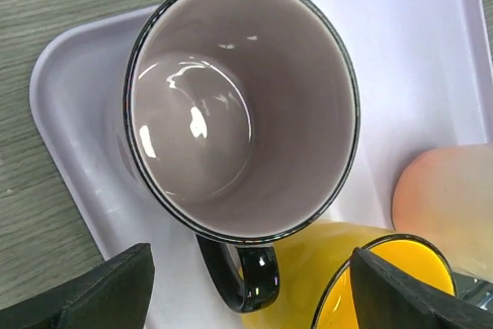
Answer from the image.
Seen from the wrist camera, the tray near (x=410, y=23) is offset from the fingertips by 108 mm right.
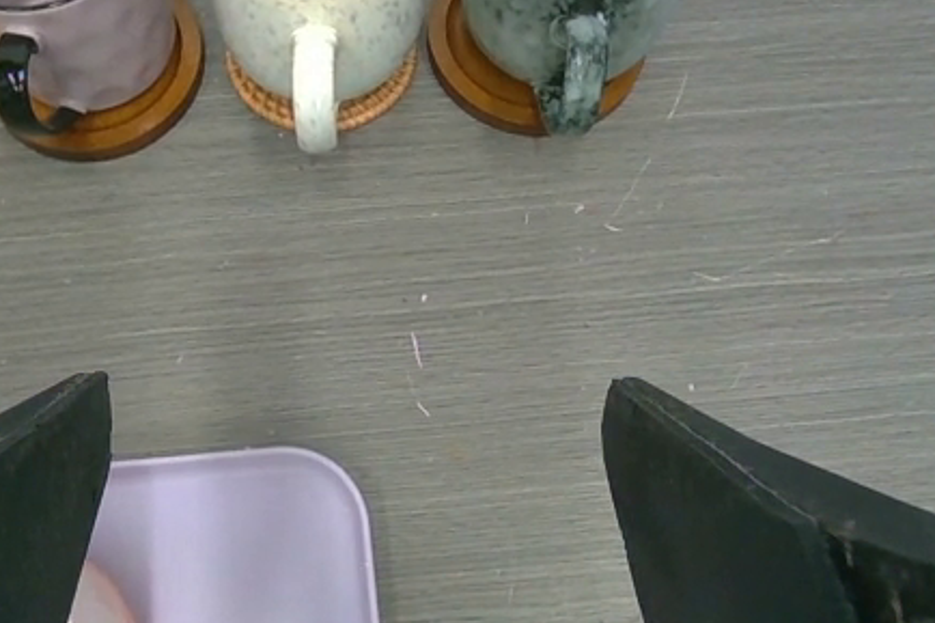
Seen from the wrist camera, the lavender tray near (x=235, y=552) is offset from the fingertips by 51 mm left.
